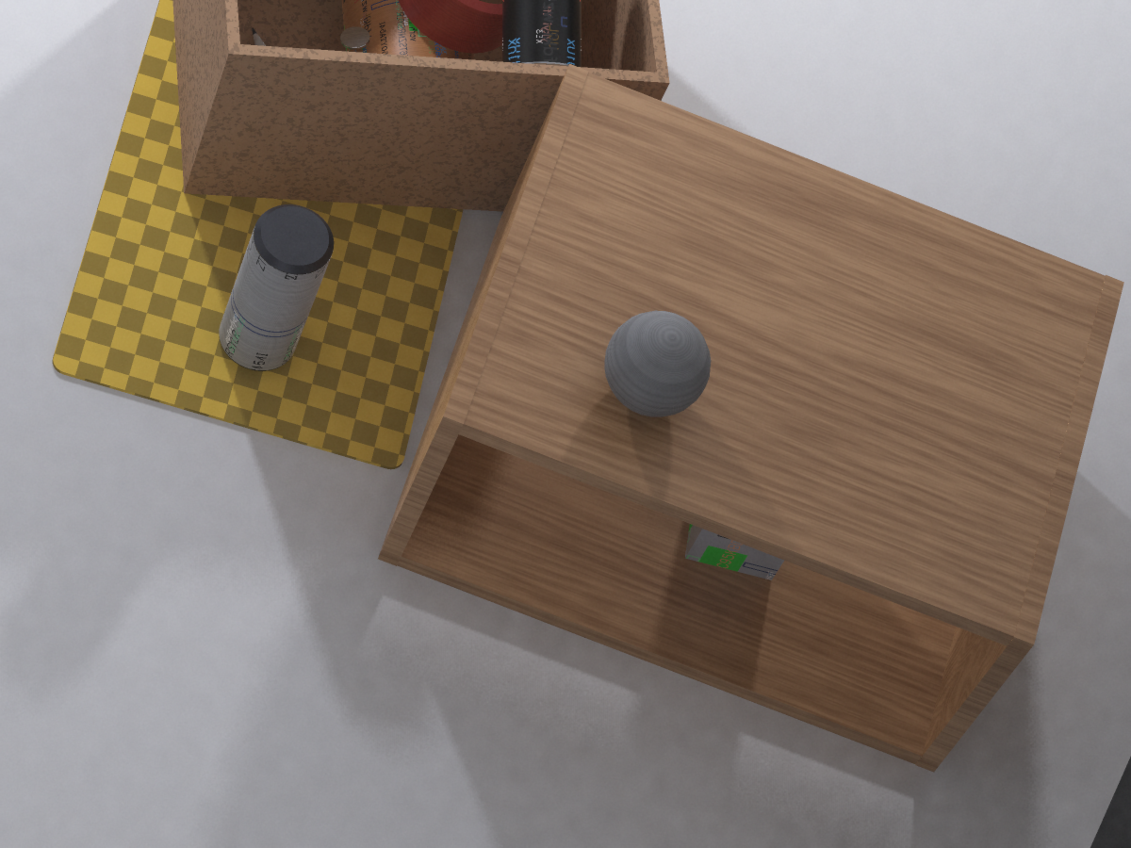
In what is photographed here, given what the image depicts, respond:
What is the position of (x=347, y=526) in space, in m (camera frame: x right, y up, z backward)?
(-0.145, -0.068, -2.688)

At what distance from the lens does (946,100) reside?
2.994m

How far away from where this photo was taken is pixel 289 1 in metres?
2.880

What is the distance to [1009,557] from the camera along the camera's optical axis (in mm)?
2575

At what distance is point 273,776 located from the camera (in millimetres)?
2584

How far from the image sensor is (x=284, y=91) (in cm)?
268.4

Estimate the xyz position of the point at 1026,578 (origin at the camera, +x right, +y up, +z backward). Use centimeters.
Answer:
(29.3, -9.8, -257.0)

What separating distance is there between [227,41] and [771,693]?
560 millimetres

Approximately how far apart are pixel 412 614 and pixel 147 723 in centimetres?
19.8

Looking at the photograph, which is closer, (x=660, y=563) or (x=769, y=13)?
(x=660, y=563)

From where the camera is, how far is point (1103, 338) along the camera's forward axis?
105.47 inches

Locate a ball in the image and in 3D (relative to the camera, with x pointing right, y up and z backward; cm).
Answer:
(657,364), at (5.7, 3.7, -250.6)

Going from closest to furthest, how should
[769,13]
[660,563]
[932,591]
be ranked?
[932,591]
[660,563]
[769,13]

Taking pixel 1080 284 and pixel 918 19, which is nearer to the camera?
pixel 1080 284

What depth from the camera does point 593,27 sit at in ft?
9.444

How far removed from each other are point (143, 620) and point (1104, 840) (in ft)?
2.120

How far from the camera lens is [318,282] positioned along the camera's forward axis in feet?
8.673

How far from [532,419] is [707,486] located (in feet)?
0.387
